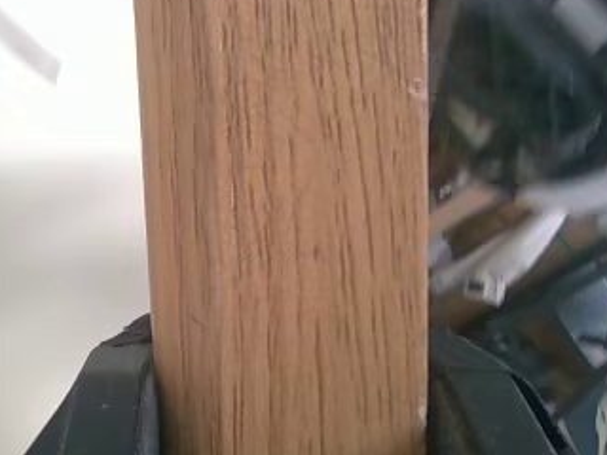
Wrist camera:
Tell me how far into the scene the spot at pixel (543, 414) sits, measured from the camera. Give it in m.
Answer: 0.08 m
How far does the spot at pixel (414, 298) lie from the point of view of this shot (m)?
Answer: 0.08 m
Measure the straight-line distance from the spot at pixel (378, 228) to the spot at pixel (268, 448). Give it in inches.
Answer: 1 in
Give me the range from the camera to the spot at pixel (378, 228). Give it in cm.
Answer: 8 cm
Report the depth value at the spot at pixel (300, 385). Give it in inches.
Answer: 3 in
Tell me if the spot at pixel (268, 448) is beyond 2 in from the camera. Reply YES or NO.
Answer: YES
